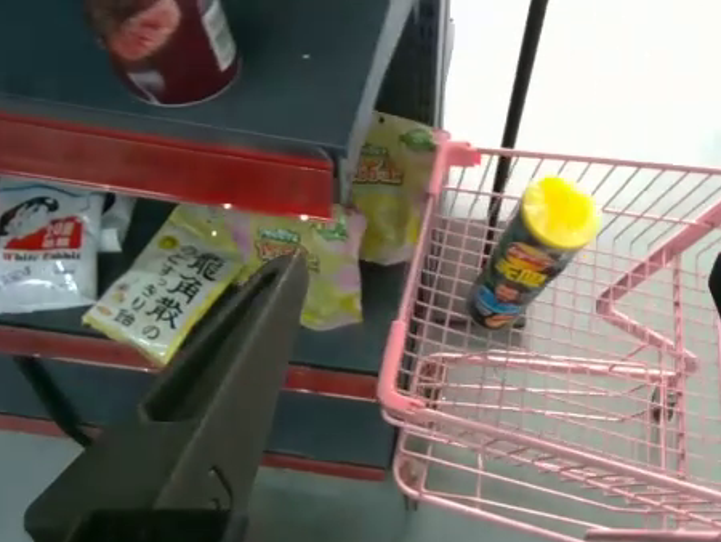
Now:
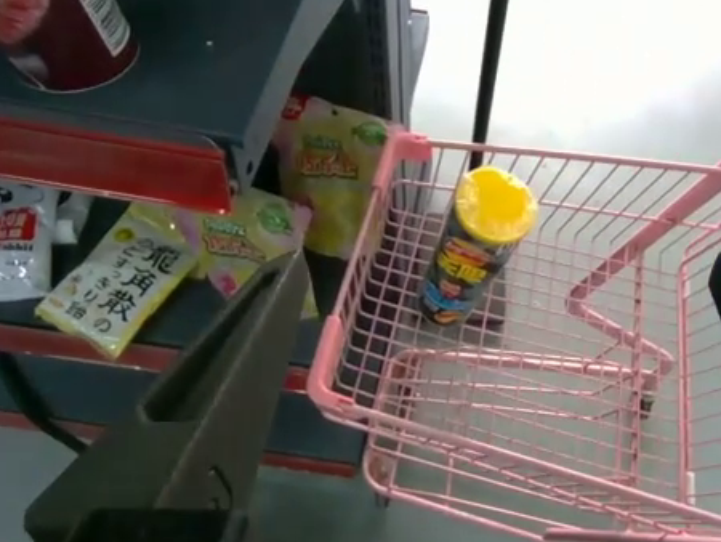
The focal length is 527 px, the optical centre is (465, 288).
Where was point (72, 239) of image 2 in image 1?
[117, 247]
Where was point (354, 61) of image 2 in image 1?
[403, 70]
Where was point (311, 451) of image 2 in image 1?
[341, 456]
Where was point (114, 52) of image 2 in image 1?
[223, 66]
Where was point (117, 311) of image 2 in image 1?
[165, 319]
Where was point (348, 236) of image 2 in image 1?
[391, 242]
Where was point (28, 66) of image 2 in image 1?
[145, 81]
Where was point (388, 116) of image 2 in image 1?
[431, 123]
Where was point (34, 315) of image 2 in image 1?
[82, 322]
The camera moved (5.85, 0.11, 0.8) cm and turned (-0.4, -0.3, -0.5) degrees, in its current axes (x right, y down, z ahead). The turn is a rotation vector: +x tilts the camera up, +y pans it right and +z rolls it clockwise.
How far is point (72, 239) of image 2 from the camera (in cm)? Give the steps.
Same point in image 1: (117, 247)
Lens distortion: small
Without the rotation = (117, 247) rotated by (0.4, 0.3, 0.5) degrees = (121, 240)
Parallax in x = 121 - 72 = 49 px
Pixels from centre = 121 - 465 = -344 px
Depth = (focal length × move right - pixels from centre × move ahead) / parallax = (527 × 5.85 - (-344) × 0.8) / 49 = (3082.95 - (-275.2)) / 49 = 3358.15 / 49 = 68.5 cm
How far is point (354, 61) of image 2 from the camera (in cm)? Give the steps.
Same point in image 1: (403, 70)
Lens distortion: small
Without the rotation = (403, 70) rotated by (0.4, 0.3, 0.5) degrees = (408, 65)
Parallax in x = 408 - 354 = 54 px
Pixels from centre = 408 - 465 = -57 px
Depth = (focal length × move right - pixels from centre × move ahead) / parallax = (527 × 5.85 - (-57) × 0.8) / 54 = (3082.95 - (-45.6)) / 54 = 3128.55 / 54 = 57.9 cm
